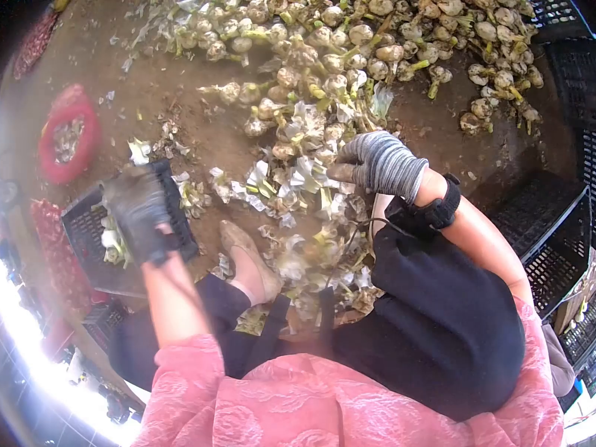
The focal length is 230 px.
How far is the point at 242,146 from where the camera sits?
1.630ft

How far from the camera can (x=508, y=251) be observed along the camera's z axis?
0.19m

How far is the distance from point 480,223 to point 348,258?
35.5 cm

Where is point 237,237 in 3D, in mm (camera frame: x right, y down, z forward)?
(-145, 32, 539)

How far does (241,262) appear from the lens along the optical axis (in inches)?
20.53

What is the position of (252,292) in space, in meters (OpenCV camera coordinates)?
(-0.103, 0.156, 0.497)

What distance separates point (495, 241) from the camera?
193mm

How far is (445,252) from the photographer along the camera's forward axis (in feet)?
0.73

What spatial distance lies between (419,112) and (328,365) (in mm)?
493

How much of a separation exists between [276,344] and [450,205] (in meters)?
0.34

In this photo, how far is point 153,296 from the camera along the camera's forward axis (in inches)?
10.28

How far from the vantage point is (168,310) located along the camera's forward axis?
0.859 feet

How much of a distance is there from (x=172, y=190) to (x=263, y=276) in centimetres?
32.7

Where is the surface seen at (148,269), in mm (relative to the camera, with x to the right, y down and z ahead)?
(-208, 61, 264)

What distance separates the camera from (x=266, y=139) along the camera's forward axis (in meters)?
0.49

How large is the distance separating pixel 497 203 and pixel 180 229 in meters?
0.84

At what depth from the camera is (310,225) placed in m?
0.55

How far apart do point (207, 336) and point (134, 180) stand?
276mm
